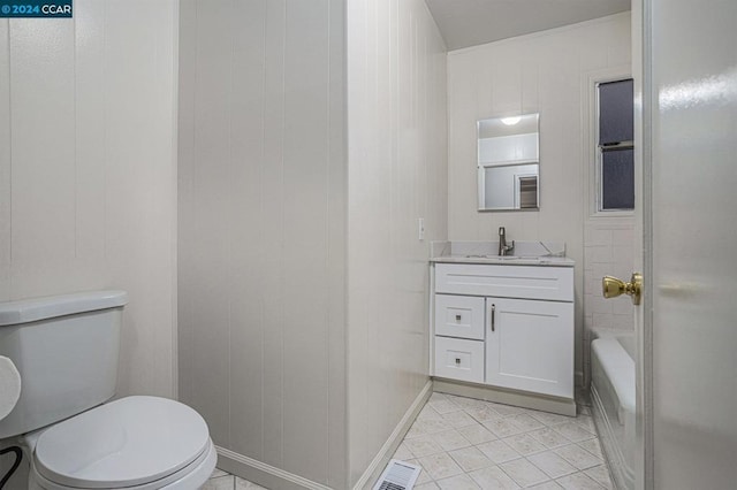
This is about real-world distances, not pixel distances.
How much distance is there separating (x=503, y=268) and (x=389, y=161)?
0.99 metres

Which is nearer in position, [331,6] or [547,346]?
[331,6]

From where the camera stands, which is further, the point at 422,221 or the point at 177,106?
the point at 422,221

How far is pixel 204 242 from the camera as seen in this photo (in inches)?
63.8

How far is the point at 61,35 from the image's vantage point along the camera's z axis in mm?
1283

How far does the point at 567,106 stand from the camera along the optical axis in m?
2.48

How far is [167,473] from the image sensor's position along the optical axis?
0.86 meters

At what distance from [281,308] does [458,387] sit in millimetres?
1424

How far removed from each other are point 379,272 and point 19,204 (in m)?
1.28

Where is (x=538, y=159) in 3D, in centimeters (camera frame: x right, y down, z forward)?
(120, -61, 256)

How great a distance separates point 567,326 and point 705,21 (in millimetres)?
1849

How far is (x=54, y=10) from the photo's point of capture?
1265 mm

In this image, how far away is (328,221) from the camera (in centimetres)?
133

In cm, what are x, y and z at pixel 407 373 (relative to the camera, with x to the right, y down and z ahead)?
(20, 68, 192)

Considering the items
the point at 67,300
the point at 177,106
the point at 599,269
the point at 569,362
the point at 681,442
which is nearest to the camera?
the point at 681,442

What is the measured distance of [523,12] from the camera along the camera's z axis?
7.61 ft

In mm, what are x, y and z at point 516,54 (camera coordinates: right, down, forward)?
(1061, -1366, 2602)

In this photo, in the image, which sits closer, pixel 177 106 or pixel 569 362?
pixel 177 106

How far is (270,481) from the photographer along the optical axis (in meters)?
1.44

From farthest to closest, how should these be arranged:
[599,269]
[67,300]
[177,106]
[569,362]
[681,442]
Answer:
[599,269] → [569,362] → [177,106] → [67,300] → [681,442]

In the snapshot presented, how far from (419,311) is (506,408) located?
0.77 m

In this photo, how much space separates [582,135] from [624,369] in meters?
1.55

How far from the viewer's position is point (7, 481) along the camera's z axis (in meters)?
1.17
